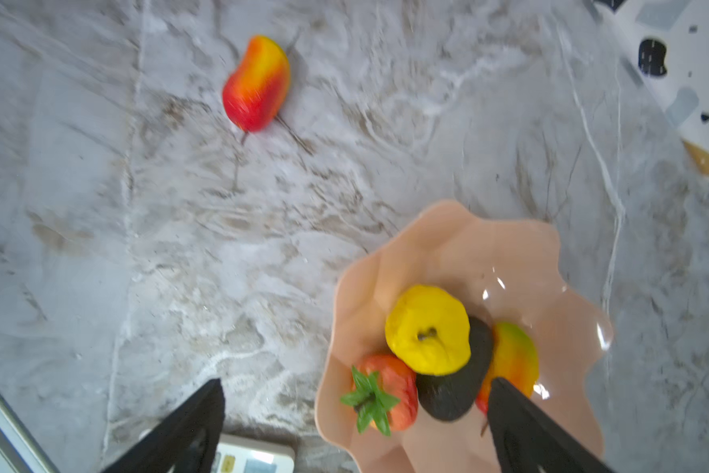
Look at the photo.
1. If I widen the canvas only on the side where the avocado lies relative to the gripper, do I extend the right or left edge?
right
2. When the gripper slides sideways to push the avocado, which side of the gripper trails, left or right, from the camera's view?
left
